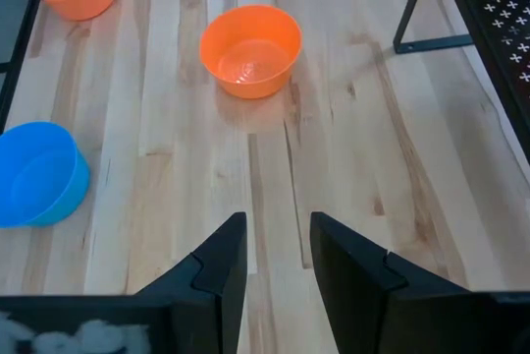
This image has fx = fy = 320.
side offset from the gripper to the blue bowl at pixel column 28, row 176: 11.0 inches left
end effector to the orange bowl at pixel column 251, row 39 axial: 13.9 inches
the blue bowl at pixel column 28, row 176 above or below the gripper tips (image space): above
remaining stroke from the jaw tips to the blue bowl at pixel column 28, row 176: 10.0 inches
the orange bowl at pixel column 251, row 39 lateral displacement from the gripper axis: 0.6 inches left
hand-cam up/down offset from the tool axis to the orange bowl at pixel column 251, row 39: 2.9 inches up
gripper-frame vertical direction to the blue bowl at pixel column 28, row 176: down
